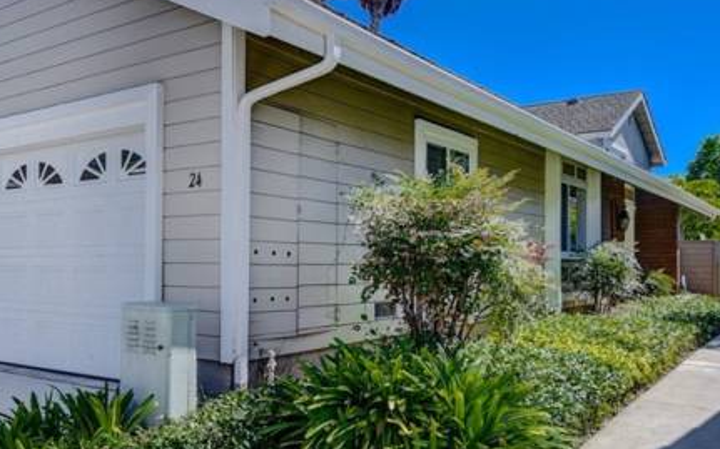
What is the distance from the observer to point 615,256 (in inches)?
486

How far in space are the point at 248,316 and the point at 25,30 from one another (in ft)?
13.5

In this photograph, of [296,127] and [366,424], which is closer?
[366,424]

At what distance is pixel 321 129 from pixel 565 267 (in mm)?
7367

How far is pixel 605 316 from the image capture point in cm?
1061

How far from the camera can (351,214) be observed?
6.24 metres

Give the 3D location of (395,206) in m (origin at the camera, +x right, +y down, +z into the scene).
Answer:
(0.30, -0.15, 5.84)

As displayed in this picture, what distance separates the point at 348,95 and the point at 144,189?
2.29 m

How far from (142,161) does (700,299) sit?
497 inches

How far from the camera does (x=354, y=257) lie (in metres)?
7.01

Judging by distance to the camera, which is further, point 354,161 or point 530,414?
point 354,161

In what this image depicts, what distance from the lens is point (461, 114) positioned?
8.18 metres

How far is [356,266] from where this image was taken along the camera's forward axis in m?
6.18

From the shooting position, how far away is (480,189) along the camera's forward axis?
606 centimetres

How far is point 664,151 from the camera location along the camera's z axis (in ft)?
84.3

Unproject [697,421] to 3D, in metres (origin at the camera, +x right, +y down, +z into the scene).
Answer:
(2.98, 1.75, 5.98)

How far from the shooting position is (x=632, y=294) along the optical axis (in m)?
13.2

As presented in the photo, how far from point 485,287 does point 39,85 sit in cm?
490

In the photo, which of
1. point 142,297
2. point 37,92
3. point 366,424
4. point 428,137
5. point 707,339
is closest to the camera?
point 366,424

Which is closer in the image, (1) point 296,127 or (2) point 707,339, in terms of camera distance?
(1) point 296,127

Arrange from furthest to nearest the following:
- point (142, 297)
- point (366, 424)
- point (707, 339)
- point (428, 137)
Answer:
point (707, 339) → point (428, 137) → point (142, 297) → point (366, 424)

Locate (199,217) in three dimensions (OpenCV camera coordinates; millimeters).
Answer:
(-1333, -51, 5419)

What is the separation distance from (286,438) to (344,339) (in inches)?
92.7
